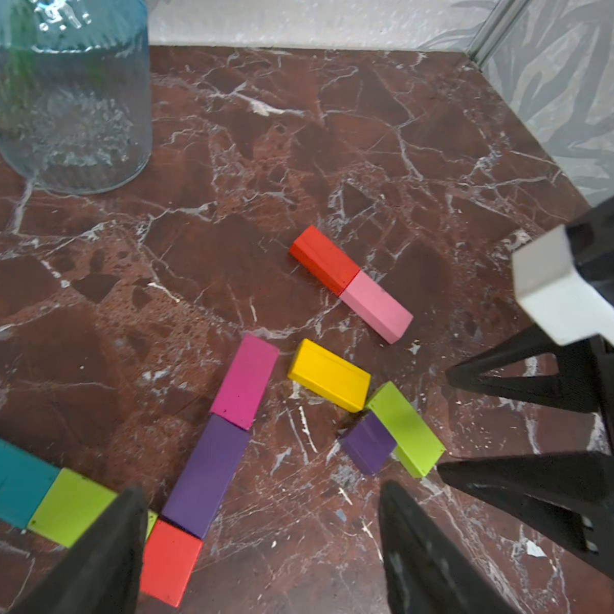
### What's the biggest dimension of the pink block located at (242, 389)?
5.9 centimeters

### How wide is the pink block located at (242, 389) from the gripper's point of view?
2.8 centimeters

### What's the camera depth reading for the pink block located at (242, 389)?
23.9 centimeters

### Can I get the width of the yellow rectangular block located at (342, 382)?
3.2 centimeters

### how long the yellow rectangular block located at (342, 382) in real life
6.1 centimeters

